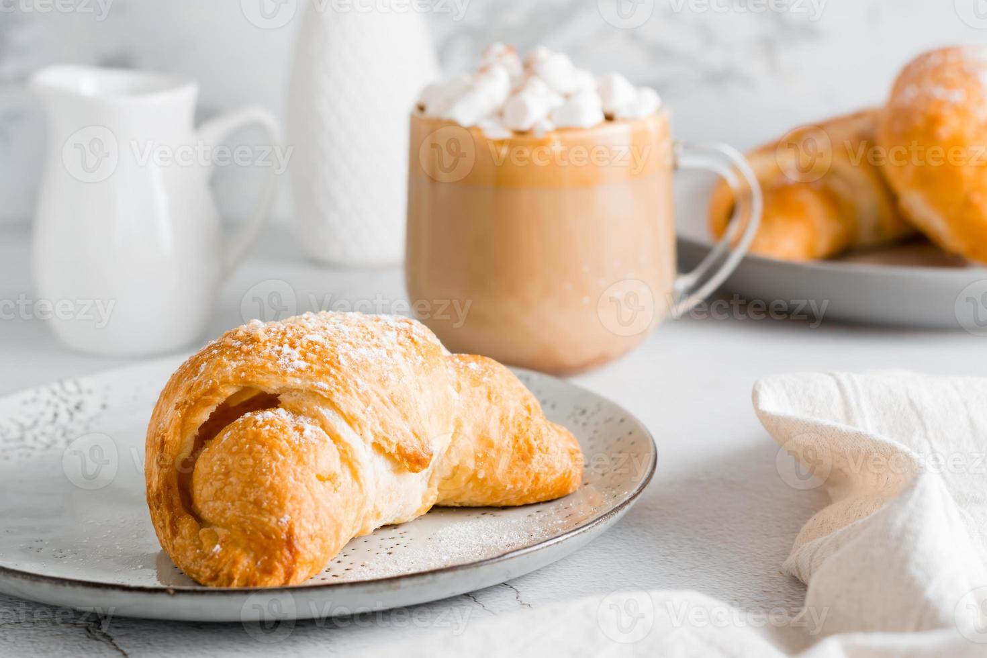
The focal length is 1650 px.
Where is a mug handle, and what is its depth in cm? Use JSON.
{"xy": [740, 217], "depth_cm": 64.3}
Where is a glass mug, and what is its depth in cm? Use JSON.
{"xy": [558, 239], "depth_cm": 54.5}
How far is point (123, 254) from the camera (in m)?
0.581
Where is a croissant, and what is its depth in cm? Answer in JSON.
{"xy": [335, 443], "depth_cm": 42.5}
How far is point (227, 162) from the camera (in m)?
0.773
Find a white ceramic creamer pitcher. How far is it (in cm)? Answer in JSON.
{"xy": [133, 208], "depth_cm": 58.2}
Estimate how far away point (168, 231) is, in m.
0.590
